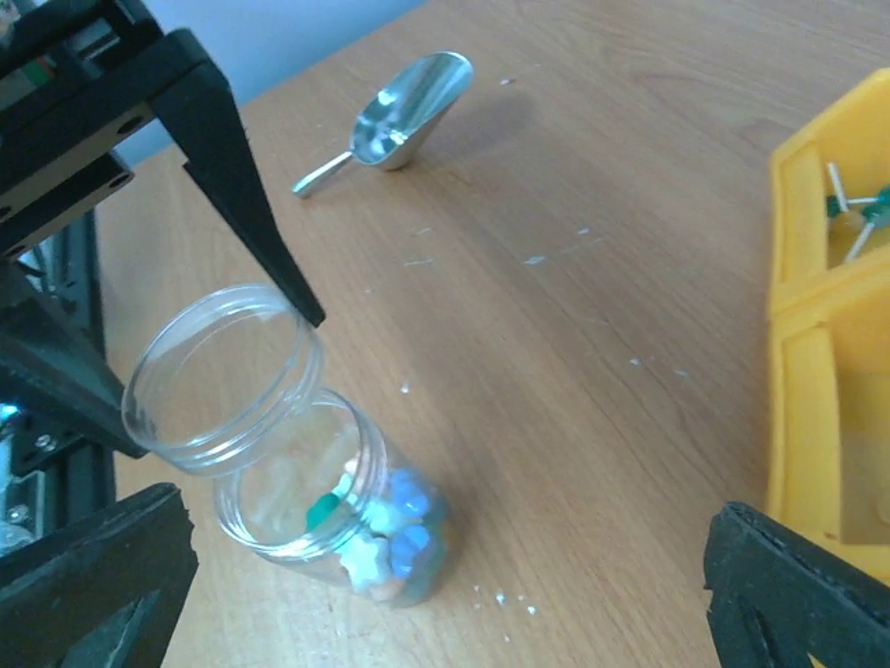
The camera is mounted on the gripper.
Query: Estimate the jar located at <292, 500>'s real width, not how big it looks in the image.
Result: Approx. 6.2 centimeters
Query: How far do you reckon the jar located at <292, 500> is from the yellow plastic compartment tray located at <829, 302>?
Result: Approx. 23.8 centimeters
